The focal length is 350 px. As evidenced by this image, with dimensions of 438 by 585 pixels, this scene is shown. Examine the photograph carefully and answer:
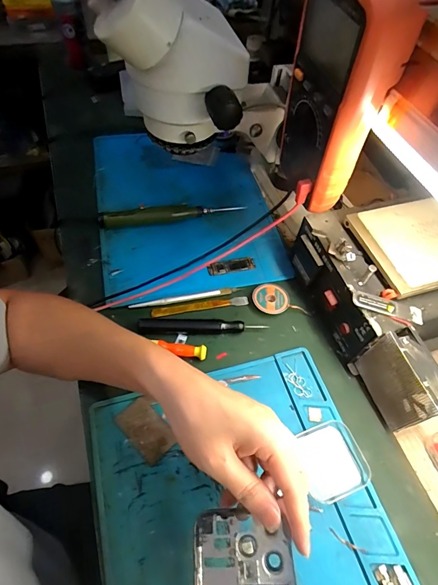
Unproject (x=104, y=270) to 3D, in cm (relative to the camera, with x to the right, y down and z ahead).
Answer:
(-14.9, -2.8, 46.2)

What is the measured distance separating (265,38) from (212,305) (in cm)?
61.8

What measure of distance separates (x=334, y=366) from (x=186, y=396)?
21.2cm

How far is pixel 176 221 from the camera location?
20.03 inches

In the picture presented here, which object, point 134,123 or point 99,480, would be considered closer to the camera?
point 99,480

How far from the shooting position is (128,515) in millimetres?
314

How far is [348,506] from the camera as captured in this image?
32.8 cm

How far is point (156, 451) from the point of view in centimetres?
34.2

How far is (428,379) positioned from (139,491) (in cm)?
28.1

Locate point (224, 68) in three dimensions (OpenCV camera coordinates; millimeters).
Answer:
(5, -210, 332)

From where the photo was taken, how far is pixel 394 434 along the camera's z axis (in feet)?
1.219

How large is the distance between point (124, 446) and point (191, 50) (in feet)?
1.213

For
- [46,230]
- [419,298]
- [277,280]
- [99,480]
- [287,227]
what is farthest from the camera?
[46,230]

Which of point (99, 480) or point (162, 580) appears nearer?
point (162, 580)

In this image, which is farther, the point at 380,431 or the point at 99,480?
the point at 380,431

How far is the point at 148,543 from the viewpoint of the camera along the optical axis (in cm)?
30.5

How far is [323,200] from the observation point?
1.100ft

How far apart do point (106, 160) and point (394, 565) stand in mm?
621

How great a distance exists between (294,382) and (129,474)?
0.192m

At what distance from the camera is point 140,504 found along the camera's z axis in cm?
32.0

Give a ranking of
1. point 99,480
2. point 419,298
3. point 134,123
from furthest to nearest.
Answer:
point 134,123 → point 419,298 → point 99,480

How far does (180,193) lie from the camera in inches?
21.60

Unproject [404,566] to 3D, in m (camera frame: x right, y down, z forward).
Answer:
(0.160, 0.235, 0.304)
